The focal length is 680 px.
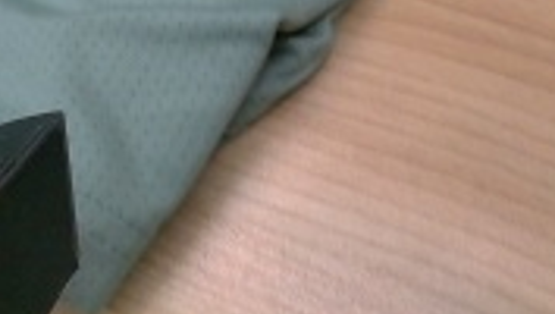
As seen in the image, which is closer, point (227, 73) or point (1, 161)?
point (1, 161)

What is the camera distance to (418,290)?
13.8 cm

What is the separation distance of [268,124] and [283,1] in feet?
0.093

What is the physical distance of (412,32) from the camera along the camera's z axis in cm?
16.6

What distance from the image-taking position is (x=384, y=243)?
0.468ft

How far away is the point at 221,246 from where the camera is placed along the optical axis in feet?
0.478

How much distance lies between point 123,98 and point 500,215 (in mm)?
82

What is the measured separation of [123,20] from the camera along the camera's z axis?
0.482 feet

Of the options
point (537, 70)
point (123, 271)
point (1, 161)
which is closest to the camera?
point (1, 161)

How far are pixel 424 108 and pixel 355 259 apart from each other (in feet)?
0.129

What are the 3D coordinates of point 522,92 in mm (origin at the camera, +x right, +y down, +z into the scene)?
(57, -15, 156)

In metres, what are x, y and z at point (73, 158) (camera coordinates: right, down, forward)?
(-0.039, 0.000, 0.135)

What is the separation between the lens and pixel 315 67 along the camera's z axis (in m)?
0.159

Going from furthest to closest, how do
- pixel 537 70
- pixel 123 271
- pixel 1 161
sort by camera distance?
pixel 537 70 > pixel 123 271 > pixel 1 161

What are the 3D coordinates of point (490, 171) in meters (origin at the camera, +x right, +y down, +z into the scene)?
(0.047, 0.003, 0.148)

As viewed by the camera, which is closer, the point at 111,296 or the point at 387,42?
the point at 111,296

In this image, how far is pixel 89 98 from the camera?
14.0cm

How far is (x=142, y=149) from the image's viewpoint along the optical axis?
5.46 inches

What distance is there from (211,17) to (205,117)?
2.2 centimetres

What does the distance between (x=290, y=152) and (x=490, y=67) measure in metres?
0.053

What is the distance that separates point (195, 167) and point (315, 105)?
0.113ft

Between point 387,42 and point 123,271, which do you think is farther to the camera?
point 387,42

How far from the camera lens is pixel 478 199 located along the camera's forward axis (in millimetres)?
145
